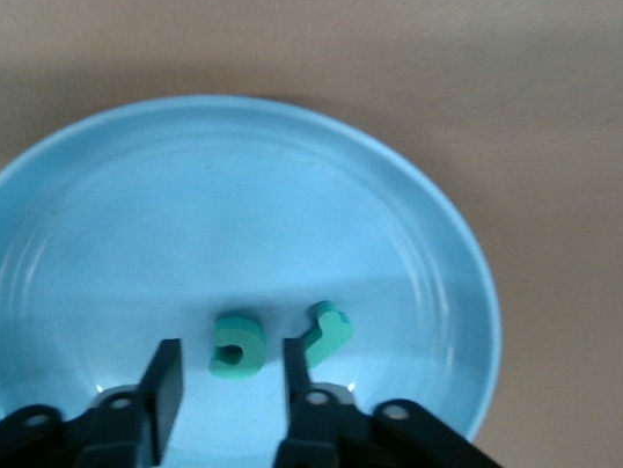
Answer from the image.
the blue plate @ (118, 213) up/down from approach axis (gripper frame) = Up by 56 millimetres.
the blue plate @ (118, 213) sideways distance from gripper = Left by 40 millimetres.
